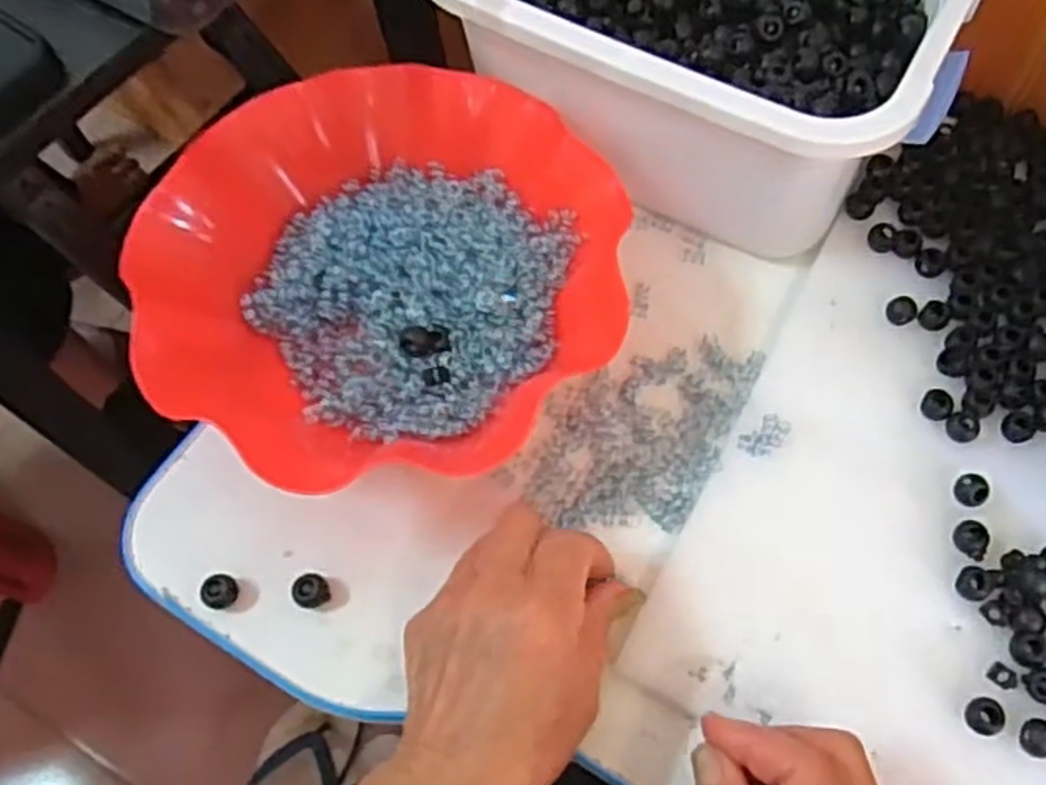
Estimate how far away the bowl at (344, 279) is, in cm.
44.5
